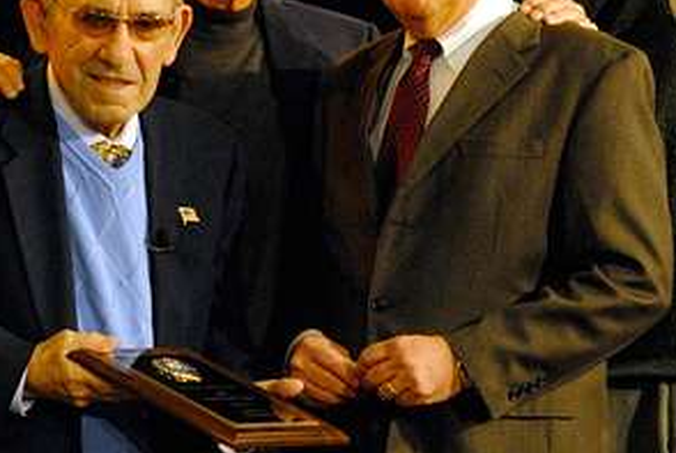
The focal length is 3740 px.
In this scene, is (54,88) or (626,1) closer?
(54,88)

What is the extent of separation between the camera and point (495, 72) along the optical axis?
18.4ft

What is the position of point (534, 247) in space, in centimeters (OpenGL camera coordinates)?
(29, -3, -553)

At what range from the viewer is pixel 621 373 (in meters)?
6.34

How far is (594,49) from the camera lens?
18.5ft

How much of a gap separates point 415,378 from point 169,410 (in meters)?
0.51

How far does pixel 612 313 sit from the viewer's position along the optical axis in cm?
546

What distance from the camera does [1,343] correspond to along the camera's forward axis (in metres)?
5.31

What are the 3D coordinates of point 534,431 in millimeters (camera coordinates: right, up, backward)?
(290, -302, -5527)

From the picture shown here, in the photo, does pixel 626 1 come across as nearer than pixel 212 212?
No

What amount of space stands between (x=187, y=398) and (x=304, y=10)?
202 cm

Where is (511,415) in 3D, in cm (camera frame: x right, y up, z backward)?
(25, -28, -550)

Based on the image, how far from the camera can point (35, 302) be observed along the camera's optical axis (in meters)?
5.39

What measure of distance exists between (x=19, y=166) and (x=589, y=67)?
34.2 inches

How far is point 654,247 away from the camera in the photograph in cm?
556

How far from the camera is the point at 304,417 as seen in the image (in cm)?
512

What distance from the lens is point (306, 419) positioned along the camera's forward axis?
510 cm

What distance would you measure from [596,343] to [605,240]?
0.50 ft

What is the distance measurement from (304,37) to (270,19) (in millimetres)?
73

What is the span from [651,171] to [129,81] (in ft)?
2.60
